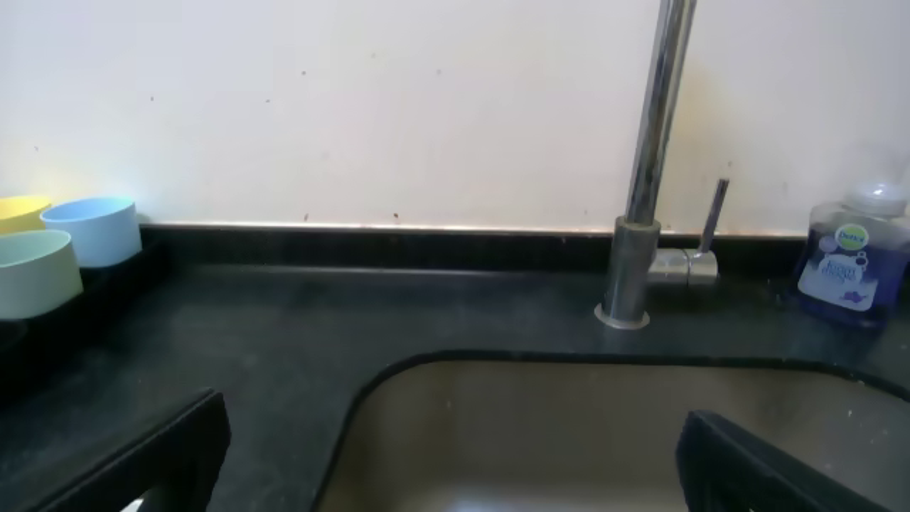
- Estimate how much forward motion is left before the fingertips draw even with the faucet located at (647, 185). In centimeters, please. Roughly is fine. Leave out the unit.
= 29
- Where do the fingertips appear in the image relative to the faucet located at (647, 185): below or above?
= below
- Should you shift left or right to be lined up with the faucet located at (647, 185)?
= right
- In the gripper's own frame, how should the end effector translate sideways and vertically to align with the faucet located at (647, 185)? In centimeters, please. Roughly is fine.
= right: 15, down: 5
